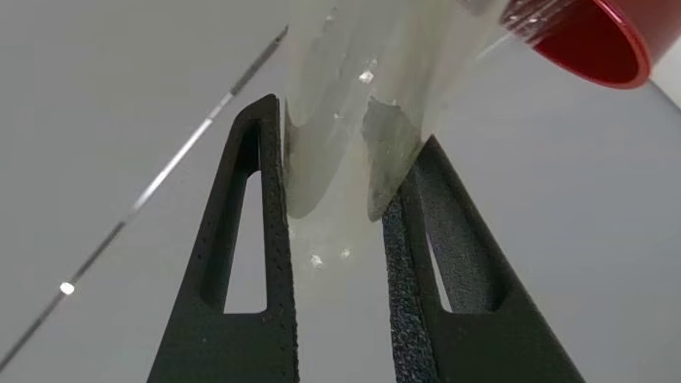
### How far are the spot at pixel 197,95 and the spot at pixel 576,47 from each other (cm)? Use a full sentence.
As the crow flies, the spot at pixel 197,95 to the spot at pixel 576,47 is 24.2 cm.

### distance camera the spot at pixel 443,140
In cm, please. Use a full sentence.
Seen from the camera, the spot at pixel 443,140 lies at a depth of 44.6 cm.

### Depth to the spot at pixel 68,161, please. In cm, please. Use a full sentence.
The depth of the spot at pixel 68,161 is 40.6 cm.

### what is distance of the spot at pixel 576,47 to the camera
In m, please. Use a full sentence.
Along the camera's viewing axis, the spot at pixel 576,47 is 0.259 m out.

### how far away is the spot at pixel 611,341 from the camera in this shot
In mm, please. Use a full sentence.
The z-distance from the camera to the spot at pixel 611,341 is 510 mm.

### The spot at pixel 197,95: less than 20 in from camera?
yes

